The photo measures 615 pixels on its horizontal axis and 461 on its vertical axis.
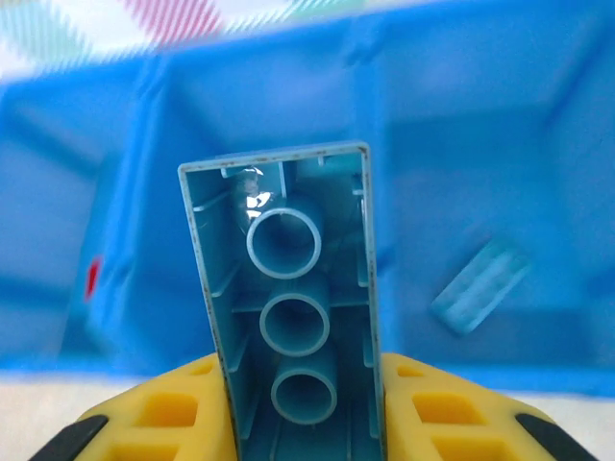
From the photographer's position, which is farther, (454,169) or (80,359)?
(454,169)

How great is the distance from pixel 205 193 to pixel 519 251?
0.276 metres

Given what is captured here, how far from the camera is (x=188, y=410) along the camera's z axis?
7.0cm

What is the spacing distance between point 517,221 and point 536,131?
0.081 m

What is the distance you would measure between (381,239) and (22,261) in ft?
0.975

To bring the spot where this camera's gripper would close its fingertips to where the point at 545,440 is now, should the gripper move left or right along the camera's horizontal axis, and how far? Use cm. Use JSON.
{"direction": "right", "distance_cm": 3.4}

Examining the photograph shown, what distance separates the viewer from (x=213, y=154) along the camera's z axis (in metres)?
0.325

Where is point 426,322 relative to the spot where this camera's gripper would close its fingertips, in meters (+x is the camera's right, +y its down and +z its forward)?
(0.090, 0.032, 0.187)

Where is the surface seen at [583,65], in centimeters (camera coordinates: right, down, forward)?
(19.6, -11.6, 26.1)

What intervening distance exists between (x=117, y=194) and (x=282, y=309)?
20.3 cm

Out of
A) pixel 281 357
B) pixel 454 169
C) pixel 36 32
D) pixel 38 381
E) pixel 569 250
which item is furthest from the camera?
pixel 36 32

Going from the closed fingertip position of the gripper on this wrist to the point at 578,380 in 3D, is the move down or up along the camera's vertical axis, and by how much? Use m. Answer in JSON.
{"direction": "down", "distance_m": 0.045}

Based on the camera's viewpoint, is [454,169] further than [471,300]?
Yes

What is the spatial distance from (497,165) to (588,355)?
151mm

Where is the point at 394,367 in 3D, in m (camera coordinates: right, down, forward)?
(0.020, 0.029, 0.081)

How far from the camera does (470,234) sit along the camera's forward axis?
0.956ft

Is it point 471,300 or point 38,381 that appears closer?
point 471,300

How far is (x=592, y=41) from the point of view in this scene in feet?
0.810

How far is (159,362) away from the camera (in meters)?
0.245

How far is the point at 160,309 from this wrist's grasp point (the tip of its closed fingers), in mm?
179

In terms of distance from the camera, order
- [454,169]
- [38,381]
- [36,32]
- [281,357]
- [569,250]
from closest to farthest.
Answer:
[281,357]
[569,250]
[454,169]
[38,381]
[36,32]

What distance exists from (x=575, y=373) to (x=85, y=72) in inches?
15.52

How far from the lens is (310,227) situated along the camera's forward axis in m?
0.068

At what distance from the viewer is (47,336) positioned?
32.9cm

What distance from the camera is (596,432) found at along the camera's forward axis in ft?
0.780

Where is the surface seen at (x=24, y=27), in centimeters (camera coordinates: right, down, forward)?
(-33.5, -24.6, 45.1)

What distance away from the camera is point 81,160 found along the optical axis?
1.229ft
